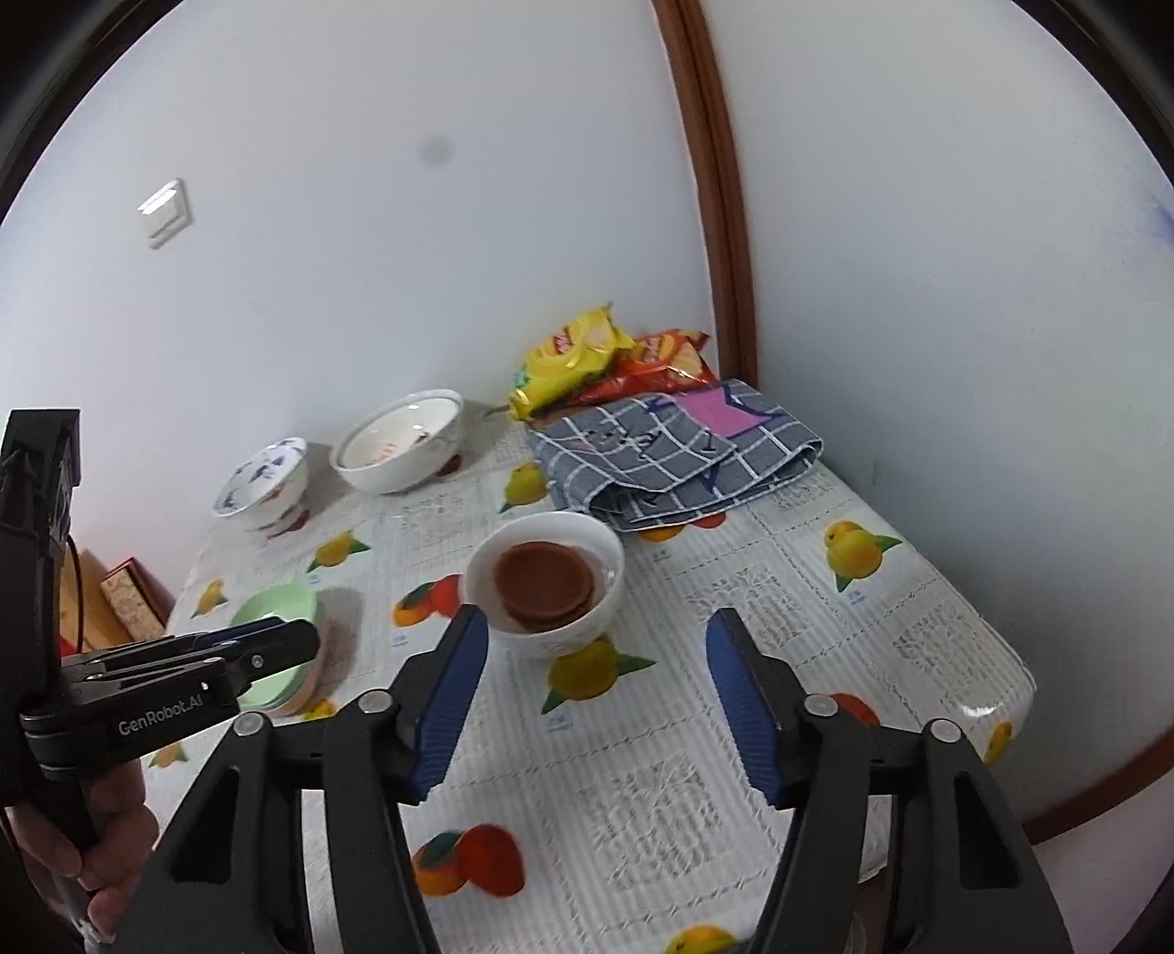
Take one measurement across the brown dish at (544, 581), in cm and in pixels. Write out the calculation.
Actual size ≈ 7.1 cm
Edge pixels: (500, 598), (590, 568)
Size in pixels = √((590 - 500)² + (598 - 568)²) = 95 px
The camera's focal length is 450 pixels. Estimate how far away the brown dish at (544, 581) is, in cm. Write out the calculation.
Depth = focal length · actual size / size in pixels = 450 · 7.1 / 95 = 33.6 cm
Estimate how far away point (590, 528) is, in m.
0.358
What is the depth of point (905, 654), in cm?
26.3
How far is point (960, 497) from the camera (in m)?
0.379
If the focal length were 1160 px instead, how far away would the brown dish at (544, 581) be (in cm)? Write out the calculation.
Depth = focal length · actual size / size in pixels = 1160 · 7.1 / 95 = 86.7 cm
